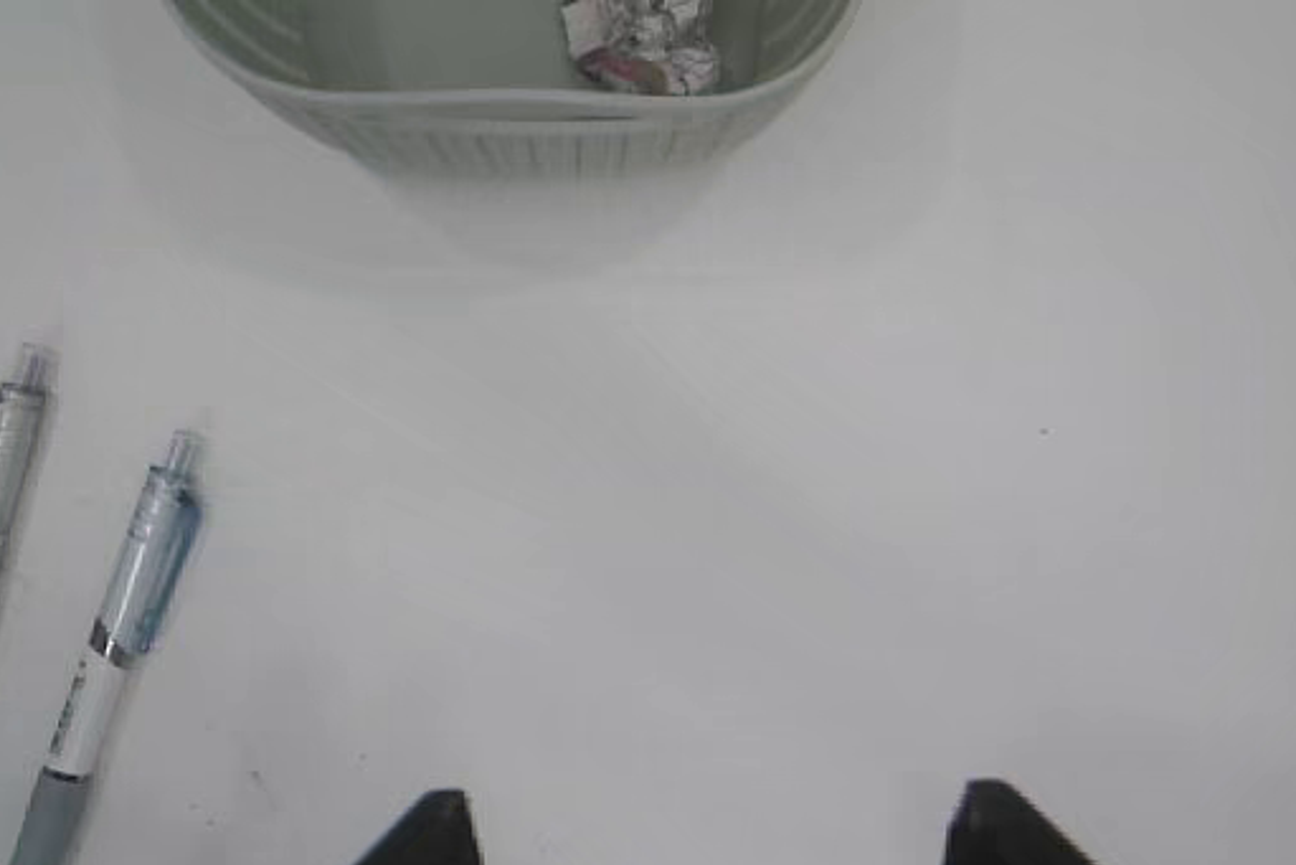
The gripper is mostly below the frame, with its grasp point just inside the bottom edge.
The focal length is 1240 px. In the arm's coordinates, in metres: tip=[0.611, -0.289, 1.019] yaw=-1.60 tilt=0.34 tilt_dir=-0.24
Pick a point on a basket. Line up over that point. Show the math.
Basket: at (412, 64)
Going straight down, the gripper lands at: (634, 570)
Gap right in the image ≈ -0.059 m
Gap up in the image ≈ 0.140 m
Image right, in the arm's axes = (cos(yaw), sin(yaw)) = (cos(-1.60), sin(-1.60)) = (-0.029, -1.000)
Image up, in the arm's axes = (-sin(yaw), cos(yaw)) = (1.000, -0.029)
Move = gap right * image right + gap up * image up = -0.059 * (-0.029, -1.000) + 0.140 * (1.000, -0.029) = (0.142, 0.055) m
Target = tip + move = (0.611, -0.289) + (0.142, 0.055) = (0.753, -0.234) m
Distance to move = sqrt(0.142^2 + 0.055^2) = 0.152 m
Lined up before moving (within 0.02 m)? 0.152 >= 0.02, so no
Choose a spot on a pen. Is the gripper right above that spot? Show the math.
Pen: at (163, 531)
Going straight down, the gripper lands at: (634, 570)
Gap right in the image ≈ -0.125 m
Gap up in the image ≈ 0.013 m
Image right, in the arm's axes = (cos(yaw), sin(yaw)) = (cos(-1.60), sin(-1.60)) = (-0.029, -1.000)
Image up, in the arm's axes = (-sin(yaw), cos(yaw)) = (1.000, -0.029)
Move = gap right * image right + gap up * image up = -0.125 * (-0.029, -1.000) + 0.013 * (1.000, -0.029) = (0.017, 0.125) m
Target = tip + move = (0.611, -0.289) + (0.017, 0.125) = (0.628, -0.164) m
Distance to move = sqrt(0.017^2 + 0.125^2) = 0.126 m
Lined up (within 0.02 m)? 0.126 >= 0.02, so no
